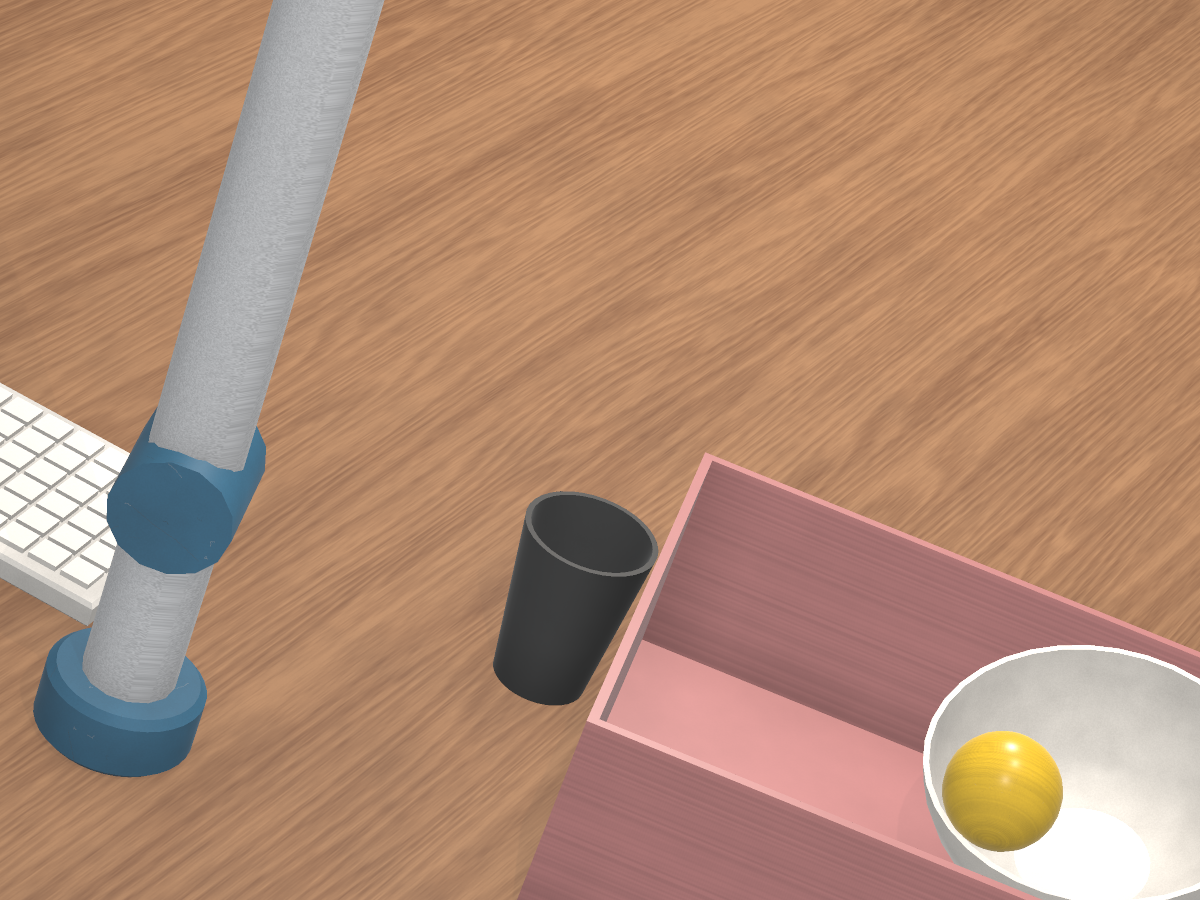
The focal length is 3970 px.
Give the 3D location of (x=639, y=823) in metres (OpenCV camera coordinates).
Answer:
(0.018, 0.171, 1.818)

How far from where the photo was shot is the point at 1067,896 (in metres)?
1.842

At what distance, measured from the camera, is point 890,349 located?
241.9 cm

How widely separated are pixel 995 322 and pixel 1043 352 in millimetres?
37

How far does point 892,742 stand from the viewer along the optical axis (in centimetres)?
206.9

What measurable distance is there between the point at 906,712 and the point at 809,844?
269mm

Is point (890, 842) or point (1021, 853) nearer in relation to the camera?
point (890, 842)

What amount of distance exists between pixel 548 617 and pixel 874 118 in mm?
794

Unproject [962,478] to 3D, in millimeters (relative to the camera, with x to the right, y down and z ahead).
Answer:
(212, 17, 2319)

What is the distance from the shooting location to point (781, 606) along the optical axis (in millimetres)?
2047

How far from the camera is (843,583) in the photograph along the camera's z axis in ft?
6.666

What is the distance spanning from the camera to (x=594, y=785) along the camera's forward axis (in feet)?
5.951

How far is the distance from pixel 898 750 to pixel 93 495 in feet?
1.431

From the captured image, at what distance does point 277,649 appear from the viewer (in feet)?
6.484

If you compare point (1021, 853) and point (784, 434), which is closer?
point (1021, 853)

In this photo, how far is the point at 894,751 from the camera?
6.768ft

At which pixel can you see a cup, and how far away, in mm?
[569, 593], 1960 mm
